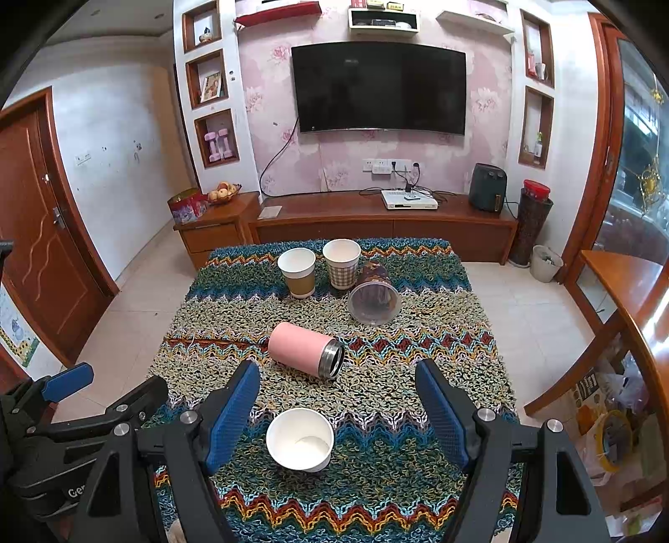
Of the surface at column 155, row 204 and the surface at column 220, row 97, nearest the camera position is the surface at column 220, row 97.
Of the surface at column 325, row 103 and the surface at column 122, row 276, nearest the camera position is the surface at column 325, row 103.
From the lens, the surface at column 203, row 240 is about 1.4 m away.
